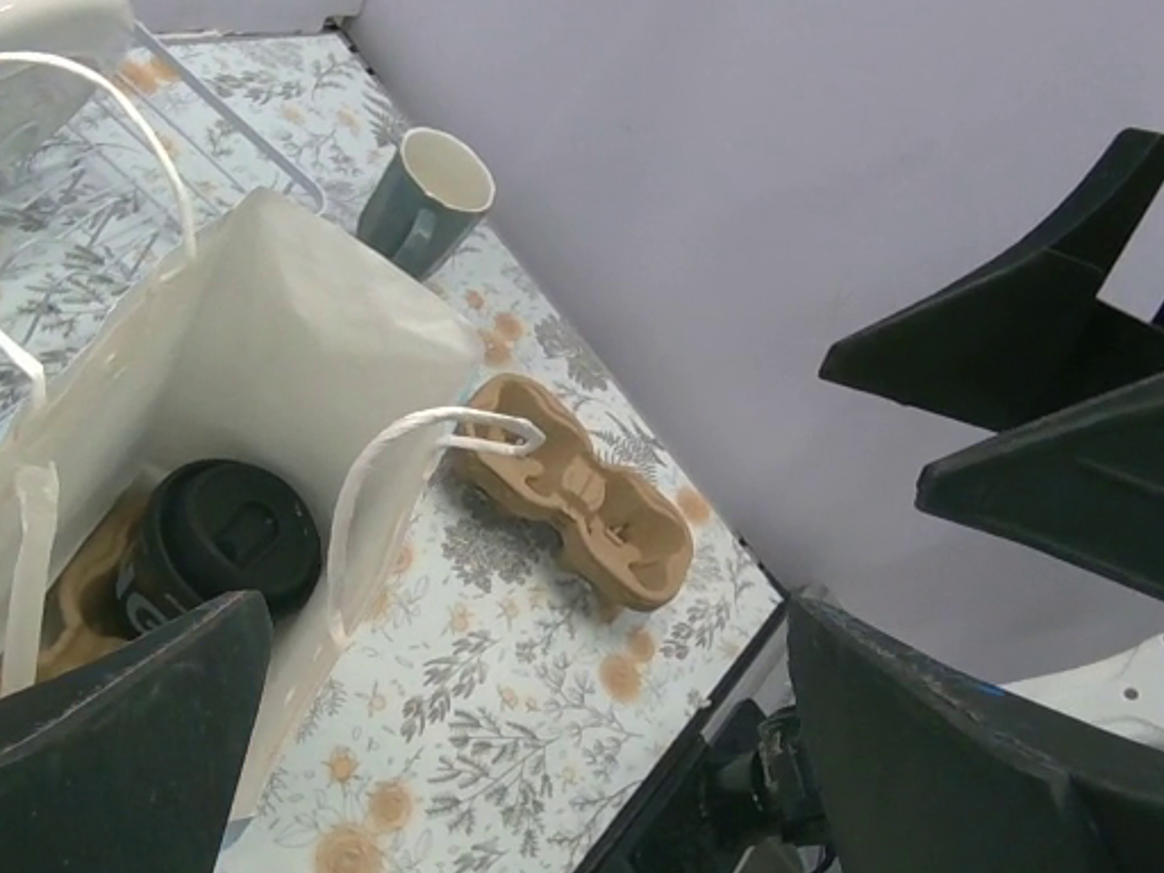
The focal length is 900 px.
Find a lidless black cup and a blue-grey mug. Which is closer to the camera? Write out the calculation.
Lidless black cup: at (223, 528), depth ≈ 41.8 cm
Blue-grey mug: at (430, 198), depth ≈ 65.1 cm
Depths: 41.8 < 65.1
Closer to the camera: lidless black cup
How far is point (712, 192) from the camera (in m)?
0.777
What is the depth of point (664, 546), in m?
0.713
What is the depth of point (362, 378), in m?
0.393
